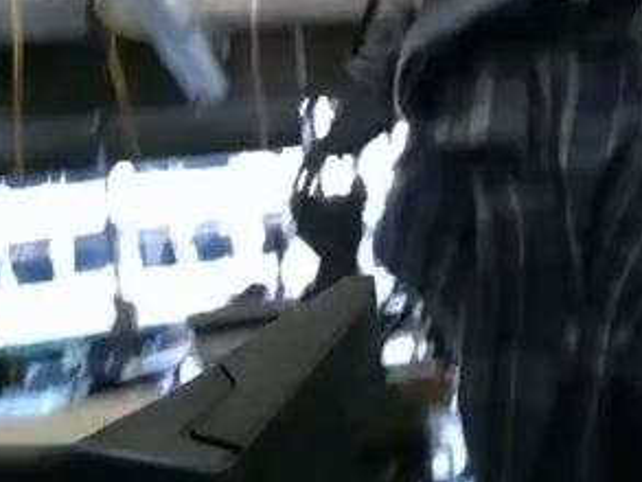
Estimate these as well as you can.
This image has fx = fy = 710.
The depth of the surface at column 404, row 375 is 0.776 m.
Looking through the camera, the surface at column 204, row 399 is about 0.072 m away.
The surface at column 104, row 478 lies at a distance from the surface at column 204, row 399 of about 0.028 m.
Of the two, the surface at column 104, row 478 and the surface at column 272, row 388, the one nearest the camera is the surface at column 104, row 478.
The distance between the lens and the surface at column 310, row 428 is 0.077 m.
The scene depth at the surface at column 218, row 474 is 0.059 m.
The surface at column 277, row 445 lies at roughly 0.069 m from the camera.
In the real scene, the surface at column 404, row 375 and the surface at column 218, row 474 are separated by 0.735 m, point to point.
